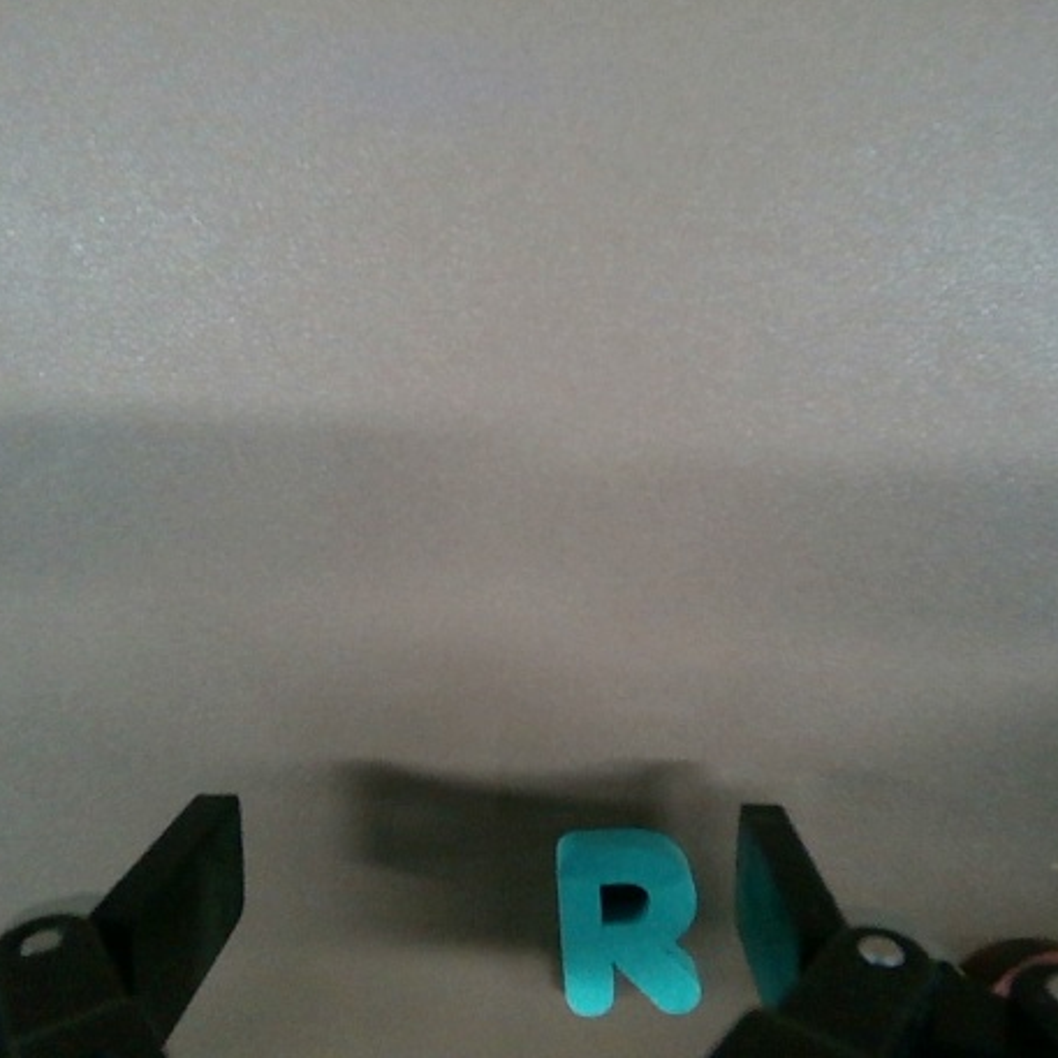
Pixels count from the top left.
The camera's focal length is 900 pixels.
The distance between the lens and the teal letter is 17 cm.
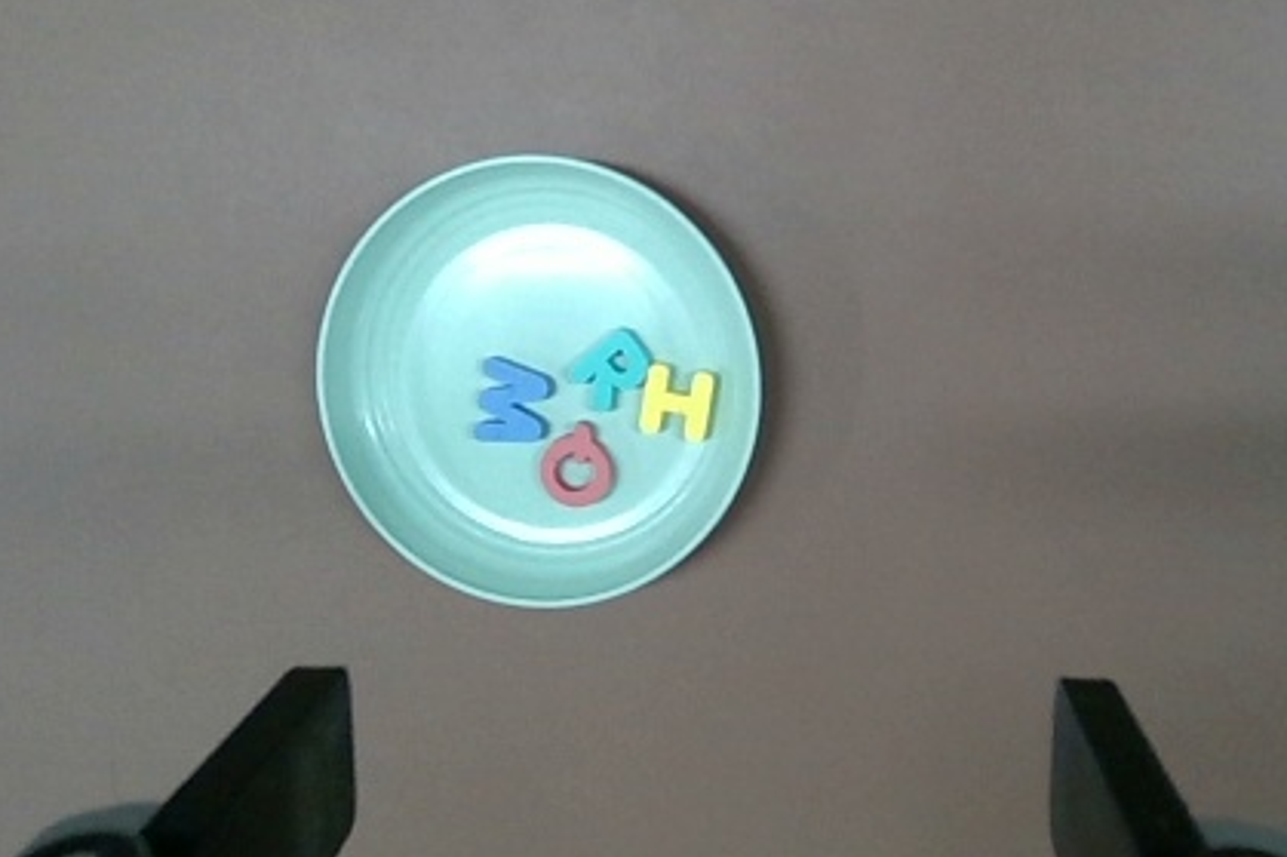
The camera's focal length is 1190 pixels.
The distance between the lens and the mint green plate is 54 cm.
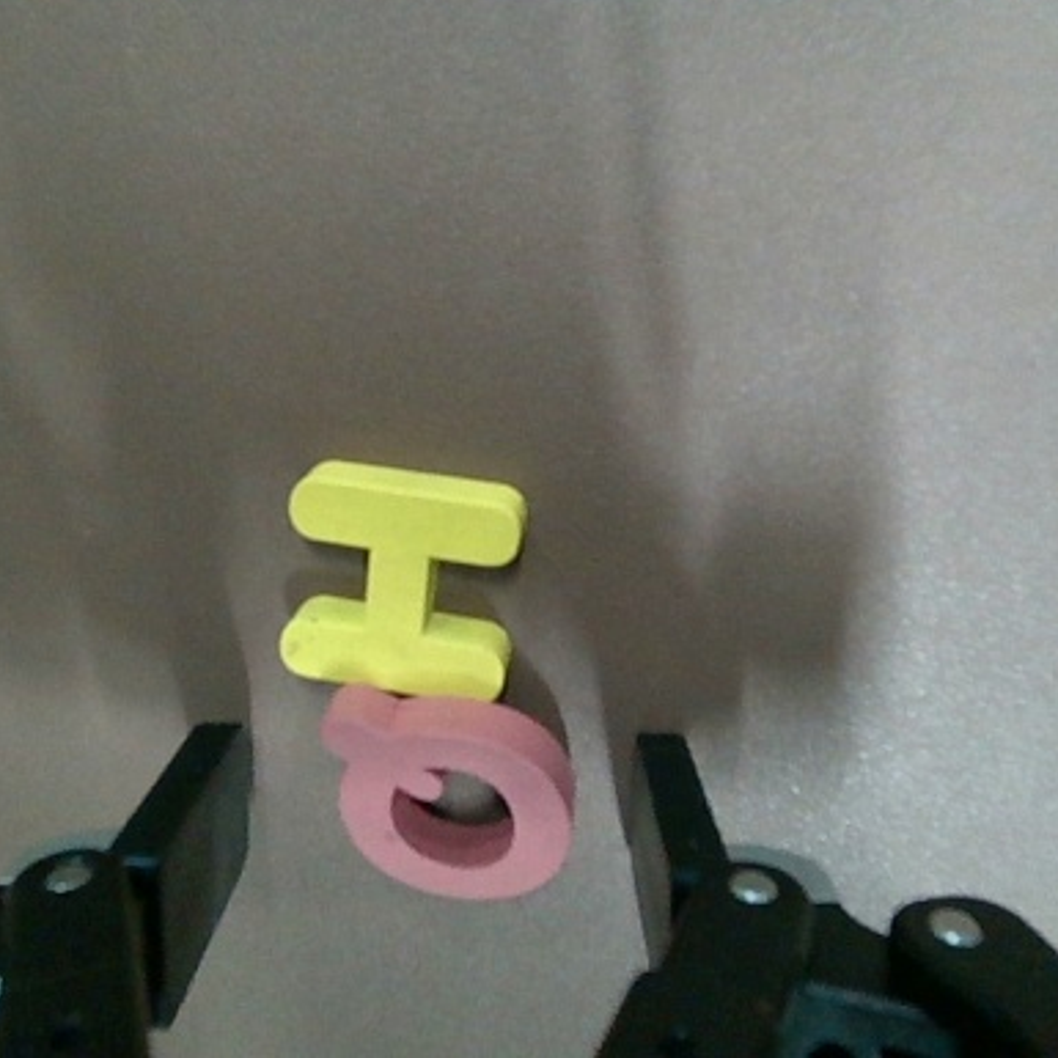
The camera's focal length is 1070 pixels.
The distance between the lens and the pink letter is 14 cm.
